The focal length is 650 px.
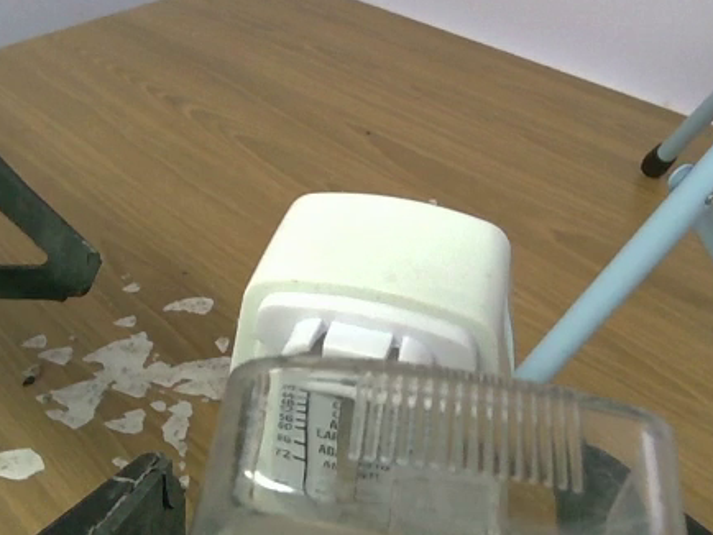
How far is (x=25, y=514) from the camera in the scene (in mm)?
270

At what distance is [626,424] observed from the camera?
0.063m

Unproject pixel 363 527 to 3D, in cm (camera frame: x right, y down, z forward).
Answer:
(0.1, 2.5, 6.2)

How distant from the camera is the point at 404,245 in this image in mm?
98

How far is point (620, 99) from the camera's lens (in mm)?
565

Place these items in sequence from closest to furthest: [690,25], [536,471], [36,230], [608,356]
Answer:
[536,471] < [36,230] < [608,356] < [690,25]

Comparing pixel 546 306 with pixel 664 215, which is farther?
pixel 546 306

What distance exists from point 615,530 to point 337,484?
0.026m

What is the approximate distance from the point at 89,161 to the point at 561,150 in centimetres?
35.6

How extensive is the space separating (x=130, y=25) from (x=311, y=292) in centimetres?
66.6

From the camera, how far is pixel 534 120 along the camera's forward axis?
0.532m

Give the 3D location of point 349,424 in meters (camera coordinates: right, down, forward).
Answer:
(-0.001, 0.016, 0.064)

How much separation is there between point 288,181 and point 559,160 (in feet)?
0.675

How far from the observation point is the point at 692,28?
1.753 ft

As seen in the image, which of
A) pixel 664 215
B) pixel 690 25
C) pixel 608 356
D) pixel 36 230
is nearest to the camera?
pixel 36 230

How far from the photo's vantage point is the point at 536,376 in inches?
9.96

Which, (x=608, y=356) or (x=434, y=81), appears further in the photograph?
(x=434, y=81)

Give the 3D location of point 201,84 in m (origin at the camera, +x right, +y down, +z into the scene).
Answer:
(-0.136, -0.161, 0.566)

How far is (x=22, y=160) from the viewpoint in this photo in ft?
1.549

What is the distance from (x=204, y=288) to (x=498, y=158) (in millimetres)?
245

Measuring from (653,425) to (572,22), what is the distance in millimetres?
617

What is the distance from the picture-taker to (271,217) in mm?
426

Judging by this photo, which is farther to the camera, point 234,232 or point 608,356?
point 234,232
